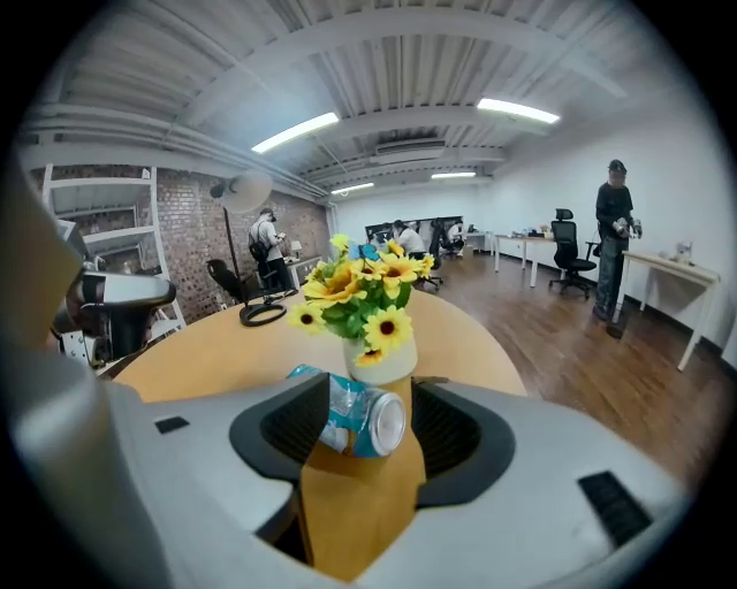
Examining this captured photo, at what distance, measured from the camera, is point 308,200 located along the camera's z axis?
4554 mm

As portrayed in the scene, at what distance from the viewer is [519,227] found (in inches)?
126.65

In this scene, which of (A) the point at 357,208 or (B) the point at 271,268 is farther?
(A) the point at 357,208

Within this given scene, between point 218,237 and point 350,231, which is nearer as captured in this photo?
point 218,237

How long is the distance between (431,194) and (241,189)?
570.9 cm

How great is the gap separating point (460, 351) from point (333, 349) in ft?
0.681

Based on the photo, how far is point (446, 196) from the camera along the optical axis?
4.771m

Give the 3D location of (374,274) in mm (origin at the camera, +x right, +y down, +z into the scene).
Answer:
(5, -16, 158)

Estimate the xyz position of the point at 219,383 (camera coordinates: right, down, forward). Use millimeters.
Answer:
(-248, 151, 214)

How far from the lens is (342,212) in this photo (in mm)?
5221

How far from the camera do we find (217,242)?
1.924 m

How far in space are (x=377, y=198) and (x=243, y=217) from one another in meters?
3.871

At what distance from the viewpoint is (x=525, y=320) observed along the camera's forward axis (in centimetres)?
135.6

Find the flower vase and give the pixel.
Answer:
(389, 358)

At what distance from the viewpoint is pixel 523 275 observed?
2.547 meters

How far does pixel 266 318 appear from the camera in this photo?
0.478m

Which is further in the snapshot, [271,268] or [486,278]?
[486,278]

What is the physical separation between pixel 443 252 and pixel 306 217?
426.4 cm
